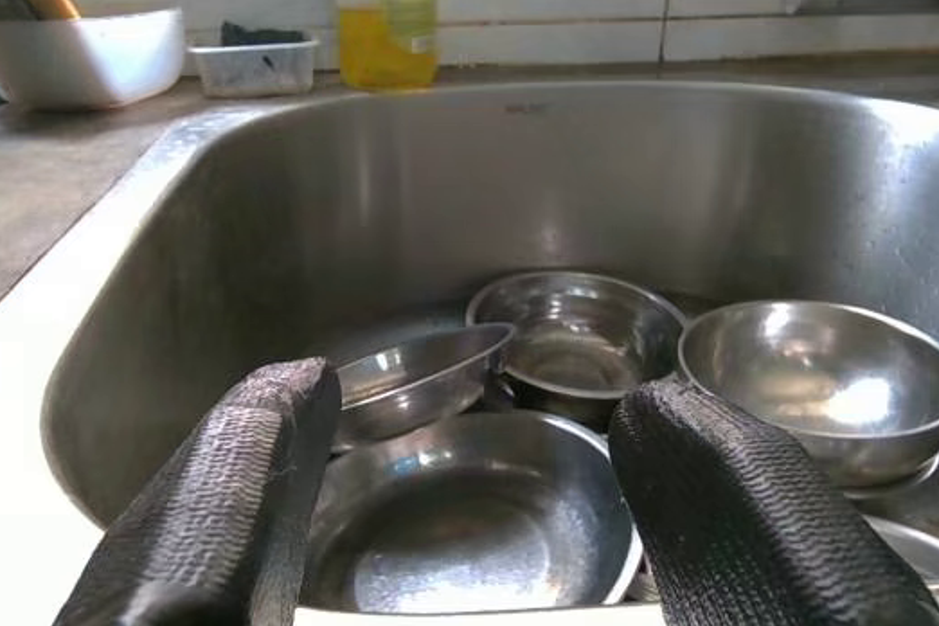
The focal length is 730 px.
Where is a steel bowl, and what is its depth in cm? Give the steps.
Position in the image: (851, 380)
Edge pixels: (735, 304), (938, 450)
Apparent size = √((938 − 735)² + (450 − 304)²) = 250 px
Real size ≈ 14.3 cm
Depth = focal length × real size ÷ apparent size = 730 × 14.3 ÷ 250 = 41.8 cm
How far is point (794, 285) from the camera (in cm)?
52.9
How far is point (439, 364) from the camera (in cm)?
49.2
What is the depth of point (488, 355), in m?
0.420
